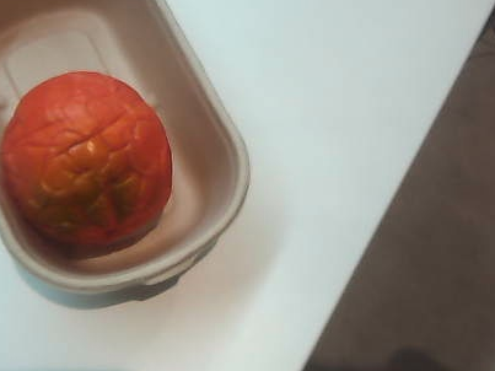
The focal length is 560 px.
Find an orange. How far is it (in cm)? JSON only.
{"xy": [85, 156], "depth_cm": 21.5}
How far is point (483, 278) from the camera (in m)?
1.112
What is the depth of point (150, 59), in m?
0.290
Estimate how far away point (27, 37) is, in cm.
30.7
